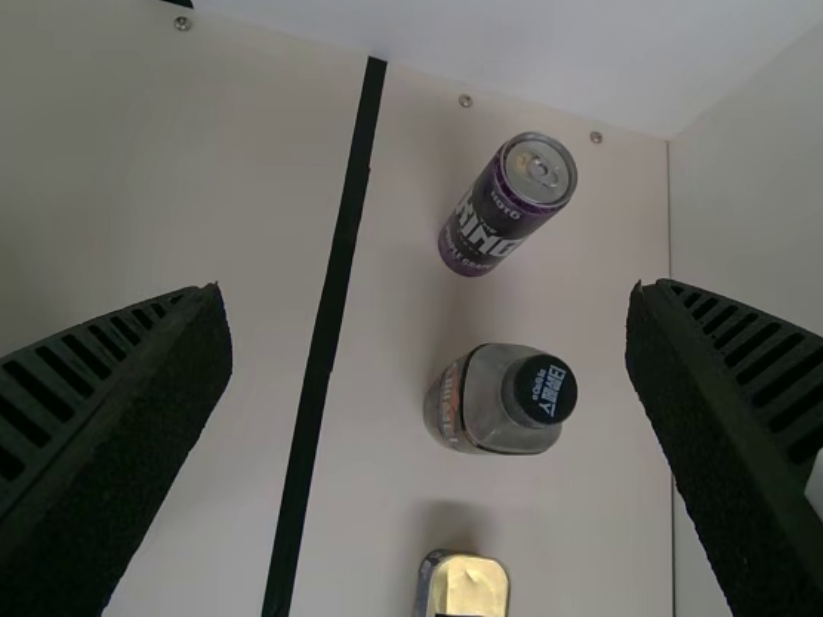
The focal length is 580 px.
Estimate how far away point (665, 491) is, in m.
0.50
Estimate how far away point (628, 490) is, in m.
0.49
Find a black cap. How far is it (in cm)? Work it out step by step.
Pixel: (543, 383)
Edges: (544, 354), (544, 423)
Span in pixels = 423 - 354 = 69 px
Physical span: about 3.7 cm
Depth = focal length * physical span / span in pixels = 580 * 3.7 / 69 = 31.1 cm
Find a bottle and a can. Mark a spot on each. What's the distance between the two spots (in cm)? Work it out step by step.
Bottle: pixel (504, 398), depth: about 32.0 cm
Can: pixel (526, 184), depth: about 37.2 cm
Offset in the image plane: about 12.6 cm
Depth offset = 37.2 - 32.0 = 5.2 cm
Straight-line distance = sqrt(offset in the image plane^2 + depth offset^2) = sqrt(12.6^2 + 5.2^2) = 13.6 cm
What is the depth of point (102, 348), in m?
0.08
